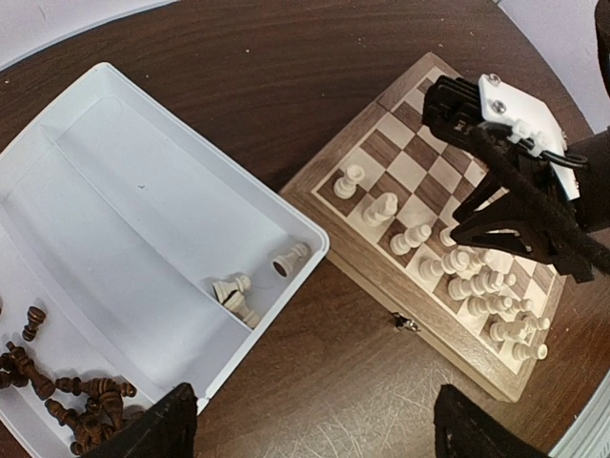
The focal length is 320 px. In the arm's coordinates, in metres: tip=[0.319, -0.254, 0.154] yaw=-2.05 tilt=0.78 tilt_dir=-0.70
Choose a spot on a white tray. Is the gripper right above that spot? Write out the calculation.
White tray: pixel (143, 192)
Going straight down, the gripper lands at: (275, 370)
Offset right in the image ≈ -0.118 m
Offset up in the image ≈ 0.131 m
Image right, in the arm's axes = (cos(yaw), sin(yaw)) = (cos(-2.05), sin(-2.05)) = (-0.461, -0.887)
Image up, in the arm's axes = (-sin(yaw), cos(yaw)) = (0.887, -0.461)
Move = offset right × image right + offset up × image up = -0.118 × (-0.461, -0.887) + 0.131 × (0.887, -0.461) = (0.171, 0.044) m
Goal = tip + move = (0.319, -0.254) + (0.171, 0.044) = (0.490, -0.210) m
Distance to move = √(0.171² + 0.044²) = 0.177 m
Lined up (within 0.02 m)? 0.177 ≥ 0.02, so no
